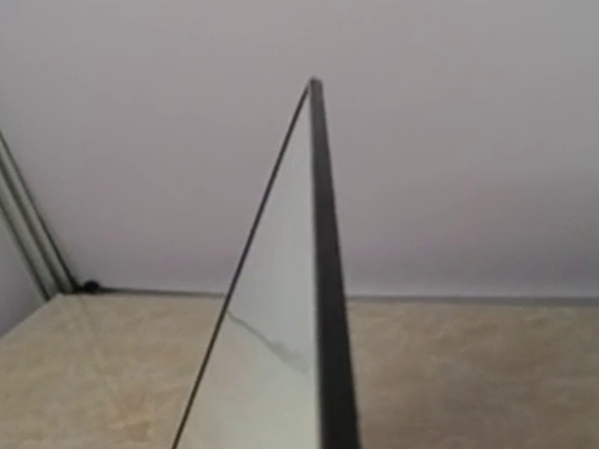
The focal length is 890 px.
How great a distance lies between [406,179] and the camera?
2.315ft

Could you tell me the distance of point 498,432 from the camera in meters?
0.524

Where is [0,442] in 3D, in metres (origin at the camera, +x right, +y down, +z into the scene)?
(-0.256, 0.186, 0.726)

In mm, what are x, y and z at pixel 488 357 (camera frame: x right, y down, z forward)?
(130, 91, 603)

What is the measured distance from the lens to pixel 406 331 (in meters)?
0.673

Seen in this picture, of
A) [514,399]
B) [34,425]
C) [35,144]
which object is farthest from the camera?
[35,144]

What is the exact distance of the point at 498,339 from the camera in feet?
2.028

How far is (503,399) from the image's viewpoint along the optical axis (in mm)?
554

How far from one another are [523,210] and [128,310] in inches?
16.79

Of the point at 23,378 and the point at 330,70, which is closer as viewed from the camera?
the point at 330,70

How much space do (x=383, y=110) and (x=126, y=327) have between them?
13.70 inches

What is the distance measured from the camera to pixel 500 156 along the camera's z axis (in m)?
0.647

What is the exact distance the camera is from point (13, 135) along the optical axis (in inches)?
38.44

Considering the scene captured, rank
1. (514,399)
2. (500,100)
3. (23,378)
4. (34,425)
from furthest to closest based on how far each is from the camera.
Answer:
(23,378) > (34,425) > (500,100) > (514,399)

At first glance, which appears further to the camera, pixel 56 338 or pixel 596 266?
pixel 56 338

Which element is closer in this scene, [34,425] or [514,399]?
[514,399]

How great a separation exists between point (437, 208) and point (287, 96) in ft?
0.504

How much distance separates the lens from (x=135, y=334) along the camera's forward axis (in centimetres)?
83.4

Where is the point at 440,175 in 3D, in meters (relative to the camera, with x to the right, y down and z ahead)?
(0.109, -0.038, 0.685)

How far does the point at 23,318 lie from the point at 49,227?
11.5 cm

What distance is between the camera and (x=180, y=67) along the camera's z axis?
0.781 m

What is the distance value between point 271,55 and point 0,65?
366 mm

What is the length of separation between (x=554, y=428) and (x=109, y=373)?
1.382 feet
